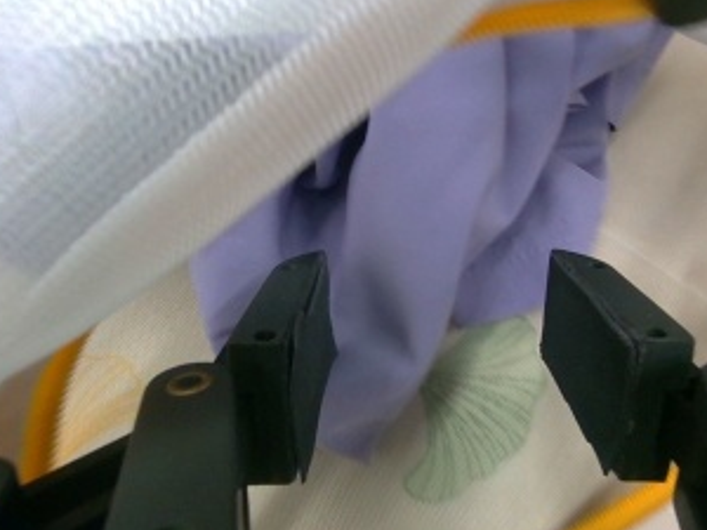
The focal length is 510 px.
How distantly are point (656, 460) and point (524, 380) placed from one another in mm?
68

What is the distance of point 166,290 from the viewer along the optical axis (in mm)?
153

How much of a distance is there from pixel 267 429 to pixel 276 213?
71mm

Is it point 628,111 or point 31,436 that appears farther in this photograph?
point 628,111

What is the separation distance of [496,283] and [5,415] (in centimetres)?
13.5

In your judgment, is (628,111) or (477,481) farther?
(628,111)

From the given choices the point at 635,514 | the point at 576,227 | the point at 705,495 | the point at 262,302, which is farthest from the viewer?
the point at 576,227

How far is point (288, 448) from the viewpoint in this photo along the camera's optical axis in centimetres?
7.1

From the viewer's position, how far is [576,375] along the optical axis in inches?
3.36

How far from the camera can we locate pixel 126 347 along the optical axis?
0.146m

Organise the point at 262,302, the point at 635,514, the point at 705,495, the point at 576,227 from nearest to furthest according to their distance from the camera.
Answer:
the point at 705,495
the point at 262,302
the point at 635,514
the point at 576,227

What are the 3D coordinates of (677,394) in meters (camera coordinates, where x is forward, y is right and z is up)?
(0.066, 0.044, -0.018)

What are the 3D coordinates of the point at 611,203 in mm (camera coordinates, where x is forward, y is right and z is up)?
(164, 86, 20)

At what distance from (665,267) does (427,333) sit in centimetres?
8.7

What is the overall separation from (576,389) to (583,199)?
8.7 cm

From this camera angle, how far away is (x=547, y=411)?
13.3 cm

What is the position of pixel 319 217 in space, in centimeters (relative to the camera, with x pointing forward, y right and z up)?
(14.5, -0.9, 1.3)

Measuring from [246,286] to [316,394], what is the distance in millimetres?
49

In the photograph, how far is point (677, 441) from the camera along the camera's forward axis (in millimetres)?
66

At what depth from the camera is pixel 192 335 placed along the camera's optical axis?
0.478ft

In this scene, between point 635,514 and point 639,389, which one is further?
point 635,514

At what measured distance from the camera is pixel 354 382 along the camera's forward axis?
0.124m

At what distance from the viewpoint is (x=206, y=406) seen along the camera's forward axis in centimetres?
6.2
